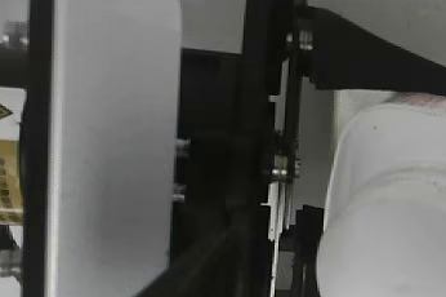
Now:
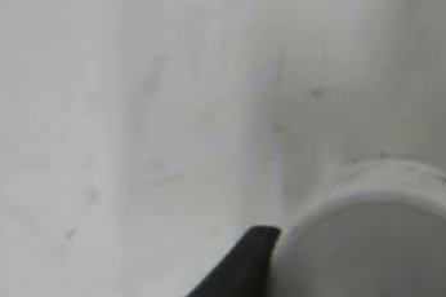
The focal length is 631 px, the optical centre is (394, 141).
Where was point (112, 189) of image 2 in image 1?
out of view
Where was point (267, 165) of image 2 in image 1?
out of view
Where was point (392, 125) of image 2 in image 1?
out of view
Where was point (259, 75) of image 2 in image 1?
out of view
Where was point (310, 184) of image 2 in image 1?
out of view
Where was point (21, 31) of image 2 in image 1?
out of view
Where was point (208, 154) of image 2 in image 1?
out of view
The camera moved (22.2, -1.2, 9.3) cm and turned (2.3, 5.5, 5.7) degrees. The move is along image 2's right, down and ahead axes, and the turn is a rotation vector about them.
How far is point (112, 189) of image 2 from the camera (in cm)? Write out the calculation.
In image 1: out of view, so can't triangulate
Depth by eye: about 14.1 cm
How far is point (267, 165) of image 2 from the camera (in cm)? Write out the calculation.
In image 1: out of view, so can't triangulate
Depth by eye: about 13.7 cm
